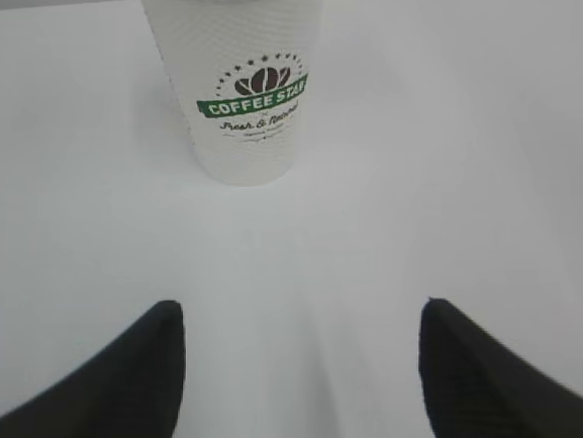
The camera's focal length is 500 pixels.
Prompt: Of the spot at (72, 423) and the spot at (18, 55), which one is farther from the camera? Answer in JSON.
Response: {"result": "spot at (18, 55)"}

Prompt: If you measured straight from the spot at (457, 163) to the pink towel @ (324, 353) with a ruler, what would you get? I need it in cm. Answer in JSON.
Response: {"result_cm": null}

Prompt: Is the paper cup nearer to the camera than the spot at (407, 223), or the other way round? Answer in JSON.
Response: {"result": "paper cup"}

